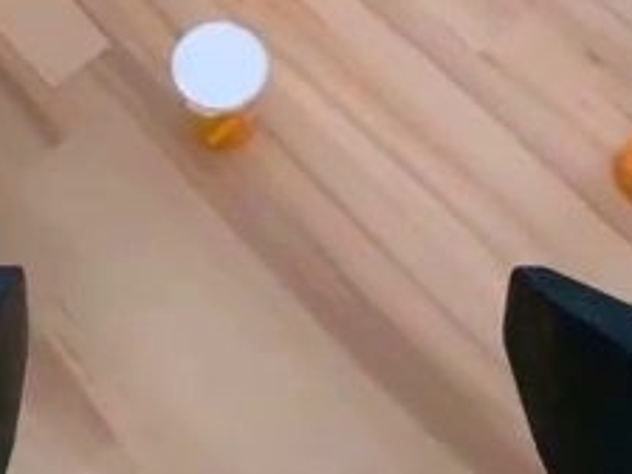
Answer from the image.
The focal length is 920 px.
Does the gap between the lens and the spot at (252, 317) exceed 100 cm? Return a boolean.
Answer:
false
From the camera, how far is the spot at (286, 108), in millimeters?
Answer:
The depth is 494 mm.
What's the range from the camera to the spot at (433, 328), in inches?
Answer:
Close to 18.5 in.
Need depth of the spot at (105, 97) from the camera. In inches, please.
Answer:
Depth: 19.2 in.
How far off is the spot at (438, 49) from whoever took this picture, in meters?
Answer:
Maybe 0.510 m.
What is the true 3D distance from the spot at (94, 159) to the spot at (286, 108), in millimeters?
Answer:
About 107 mm.
